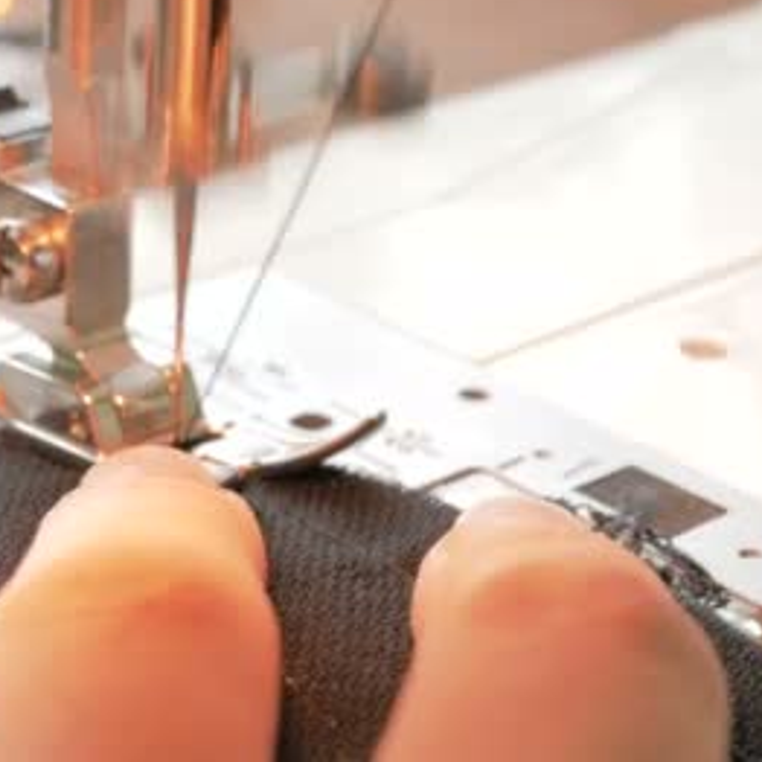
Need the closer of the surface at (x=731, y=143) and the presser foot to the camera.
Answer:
the presser foot
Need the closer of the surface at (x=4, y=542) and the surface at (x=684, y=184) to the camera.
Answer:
the surface at (x=4, y=542)
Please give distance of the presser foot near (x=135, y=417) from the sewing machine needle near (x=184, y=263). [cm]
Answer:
about 1.4 centimetres
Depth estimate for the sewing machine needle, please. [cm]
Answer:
about 34.8 centimetres
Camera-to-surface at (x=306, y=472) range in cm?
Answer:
about 34.9 centimetres
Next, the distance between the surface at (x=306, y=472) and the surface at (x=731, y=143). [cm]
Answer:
about 10.6 centimetres
